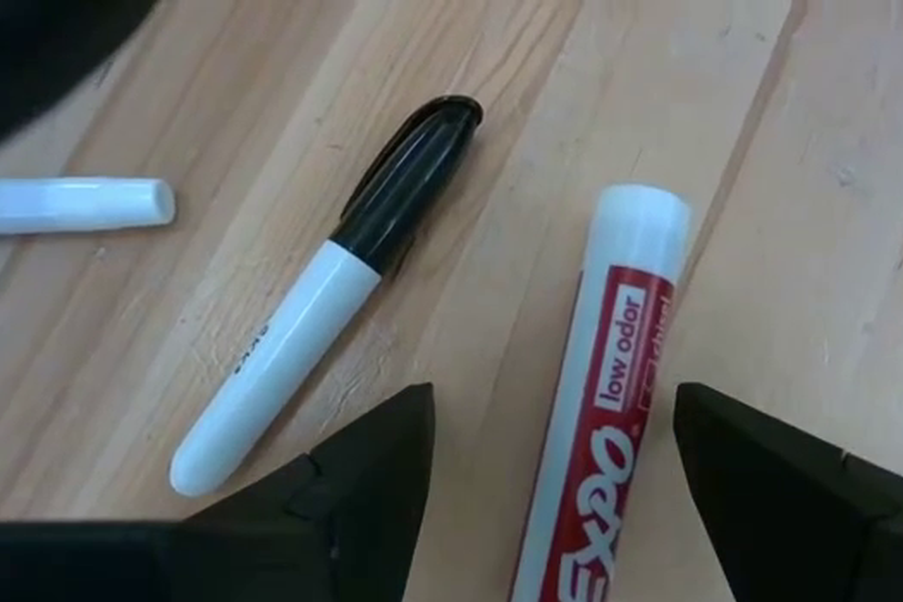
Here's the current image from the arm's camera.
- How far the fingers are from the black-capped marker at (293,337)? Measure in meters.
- 0.051 meters
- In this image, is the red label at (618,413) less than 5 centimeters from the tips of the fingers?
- Yes
